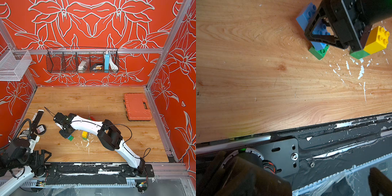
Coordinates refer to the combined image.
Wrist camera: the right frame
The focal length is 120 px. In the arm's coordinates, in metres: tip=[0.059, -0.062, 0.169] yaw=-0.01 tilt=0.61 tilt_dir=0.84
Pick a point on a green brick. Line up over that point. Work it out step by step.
Green brick: pixel (320, 52)
Where the gripper would land: (277, 130)
Error right in the image ≈ 0.083 m
Error up in the image ≈ 0.146 m
Image right, in the arm's axes = (cos(yaw), sin(yaw)) = (cos(-0.01), sin(-0.01)) = (1.000, -0.010)
Image up, in the arm's axes = (-sin(yaw), cos(yaw)) = (0.010, 1.000)
Move = error right × image right + error up × image up = 0.083 × (1.000, -0.010) + 0.146 × (0.010, 1.000) = (0.084, 0.145) m
Goal = tip + move = (0.059, -0.062) + (0.084, 0.145) = (0.143, 0.083) m
Length of the move = √(0.084² + 0.145²) = 0.168 m
Lined up already (within 0.02 m)? 0.168 ≥ 0.02, so no
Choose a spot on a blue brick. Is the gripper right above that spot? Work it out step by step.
Blue brick: pixel (306, 15)
Where the gripper would land: (277, 130)
Error right in the image ≈ 0.046 m
Error up in the image ≈ 0.194 m
Image right, in the arm's axes = (cos(yaw), sin(yaw)) = (cos(-0.01), sin(-0.01)) = (1.000, -0.010)
Image up, in the arm's axes = (-sin(yaw), cos(yaw)) = (0.010, 1.000)
Move = error right × image right + error up × image up = 0.046 × (1.000, -0.010) + 0.194 × (0.010, 1.000) = (0.048, 0.194) m
Goal = tip + move = (0.059, -0.062) + (0.048, 0.194) = (0.107, 0.132) m
Length of the move = √(0.048² + 0.194²) = 0.200 m
Lined up (within 0.02 m)? 0.200 ≥ 0.02, so no
